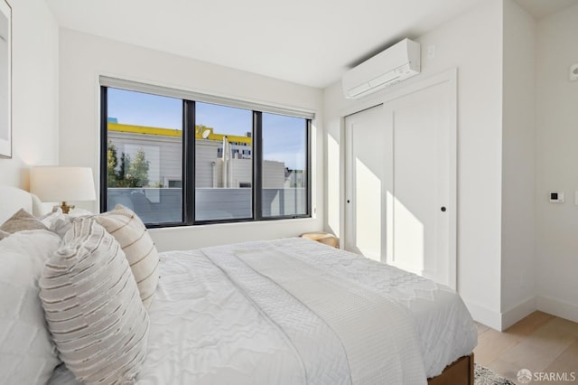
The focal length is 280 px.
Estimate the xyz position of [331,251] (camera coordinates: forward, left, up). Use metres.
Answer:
(1.98, -0.31, -0.43)

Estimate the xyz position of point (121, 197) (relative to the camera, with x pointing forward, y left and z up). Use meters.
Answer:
(3.01, 1.83, -0.05)

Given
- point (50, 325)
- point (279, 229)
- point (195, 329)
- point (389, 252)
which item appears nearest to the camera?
point (50, 325)

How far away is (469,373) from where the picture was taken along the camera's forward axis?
1301 mm

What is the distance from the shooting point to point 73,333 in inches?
25.0

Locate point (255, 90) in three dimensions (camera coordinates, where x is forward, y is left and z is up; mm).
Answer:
(3598, 443, 1329)

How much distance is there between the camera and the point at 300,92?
3.96m

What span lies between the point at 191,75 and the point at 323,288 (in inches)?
116

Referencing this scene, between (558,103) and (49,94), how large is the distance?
4328mm

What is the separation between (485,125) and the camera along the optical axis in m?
2.26

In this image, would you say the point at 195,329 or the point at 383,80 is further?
the point at 383,80

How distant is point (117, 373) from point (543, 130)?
132 inches

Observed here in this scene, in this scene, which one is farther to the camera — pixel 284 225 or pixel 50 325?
pixel 284 225

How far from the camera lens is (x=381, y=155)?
3.32 metres

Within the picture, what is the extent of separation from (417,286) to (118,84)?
3.24 meters

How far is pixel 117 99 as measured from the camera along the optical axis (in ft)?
9.78

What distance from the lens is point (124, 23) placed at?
2537mm

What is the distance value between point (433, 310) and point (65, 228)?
1531mm

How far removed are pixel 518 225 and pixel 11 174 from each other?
372cm

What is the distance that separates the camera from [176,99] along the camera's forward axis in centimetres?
326

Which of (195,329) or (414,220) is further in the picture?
(414,220)

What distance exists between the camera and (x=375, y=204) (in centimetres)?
343

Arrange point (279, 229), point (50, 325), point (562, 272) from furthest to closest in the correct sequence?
point (279, 229) → point (562, 272) → point (50, 325)
